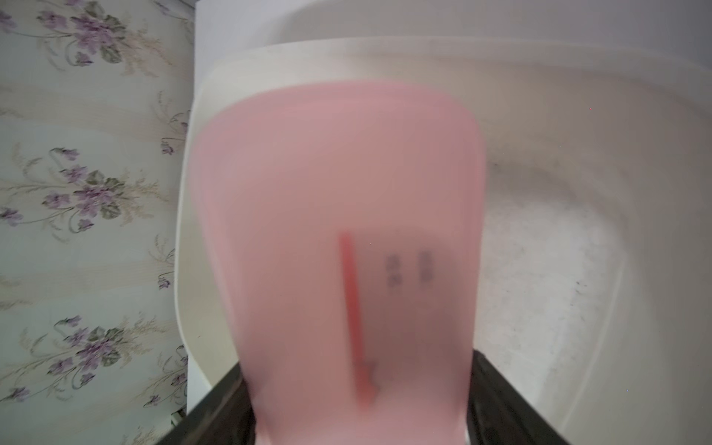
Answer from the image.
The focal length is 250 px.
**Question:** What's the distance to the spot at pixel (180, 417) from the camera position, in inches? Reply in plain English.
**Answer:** Around 20.7 inches.

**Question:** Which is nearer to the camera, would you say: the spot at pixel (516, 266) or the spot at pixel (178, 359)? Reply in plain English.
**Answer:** The spot at pixel (516, 266).

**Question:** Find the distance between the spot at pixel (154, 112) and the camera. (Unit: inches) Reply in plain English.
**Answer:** I'd estimate 16.5 inches.

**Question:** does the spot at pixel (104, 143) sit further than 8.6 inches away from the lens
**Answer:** Yes.

